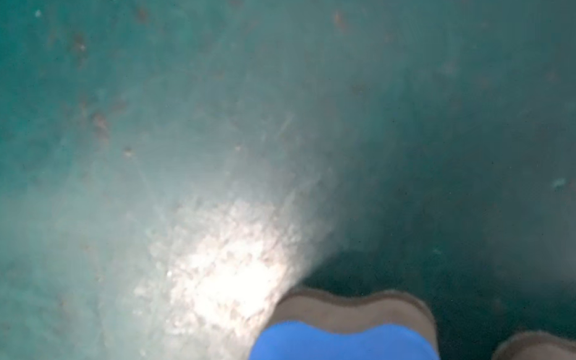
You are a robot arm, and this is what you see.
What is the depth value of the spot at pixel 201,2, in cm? ~9.6 cm
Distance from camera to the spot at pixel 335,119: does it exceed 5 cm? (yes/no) Yes
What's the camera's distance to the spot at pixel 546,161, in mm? ~84 mm
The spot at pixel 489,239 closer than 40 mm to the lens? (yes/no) No
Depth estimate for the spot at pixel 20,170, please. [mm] ~111 mm
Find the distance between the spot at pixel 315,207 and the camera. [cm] ~9.5 cm
